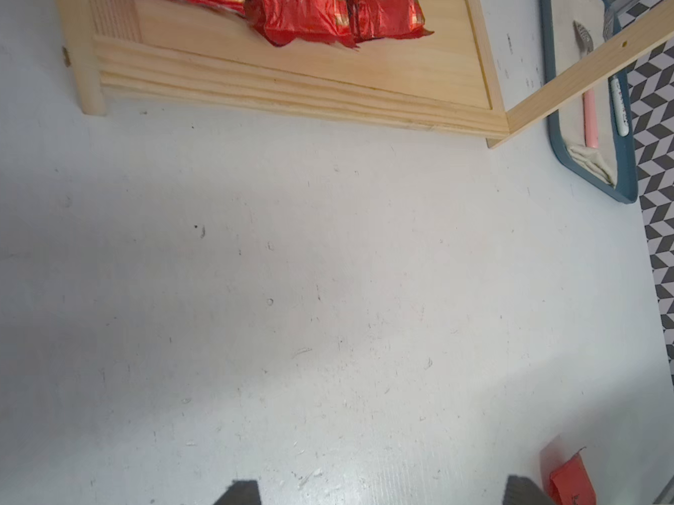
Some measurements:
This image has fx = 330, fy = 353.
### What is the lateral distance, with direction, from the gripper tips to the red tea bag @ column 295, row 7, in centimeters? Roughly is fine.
left by 4 cm

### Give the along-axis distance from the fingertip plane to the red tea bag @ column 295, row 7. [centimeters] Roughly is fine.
16 cm

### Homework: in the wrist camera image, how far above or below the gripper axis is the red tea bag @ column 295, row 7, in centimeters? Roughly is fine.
up by 14 cm

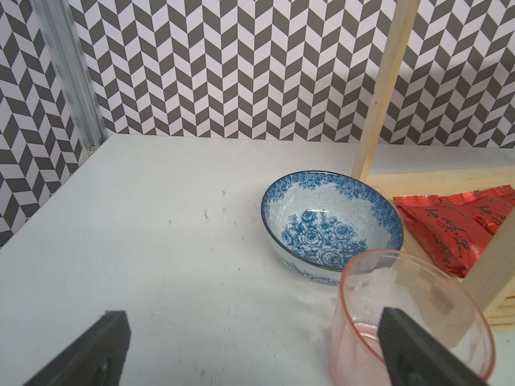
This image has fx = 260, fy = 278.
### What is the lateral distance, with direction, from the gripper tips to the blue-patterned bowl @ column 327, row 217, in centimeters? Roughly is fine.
right by 9 cm

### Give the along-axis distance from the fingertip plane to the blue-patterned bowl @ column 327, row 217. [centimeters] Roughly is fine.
17 cm

